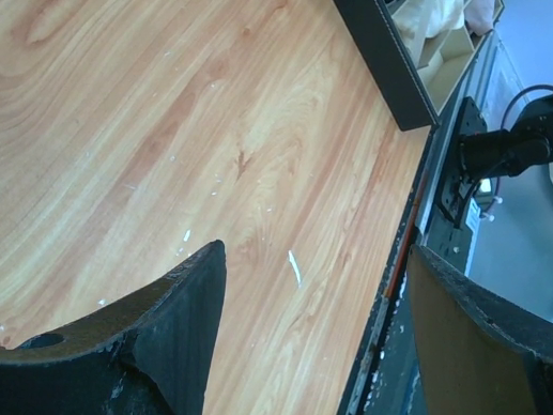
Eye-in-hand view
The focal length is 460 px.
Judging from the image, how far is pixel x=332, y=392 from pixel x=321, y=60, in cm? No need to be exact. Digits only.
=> 31
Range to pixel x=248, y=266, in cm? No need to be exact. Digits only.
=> 36
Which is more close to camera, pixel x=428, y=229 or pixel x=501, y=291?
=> pixel x=428, y=229
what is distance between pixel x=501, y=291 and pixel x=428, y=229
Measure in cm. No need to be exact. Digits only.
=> 22
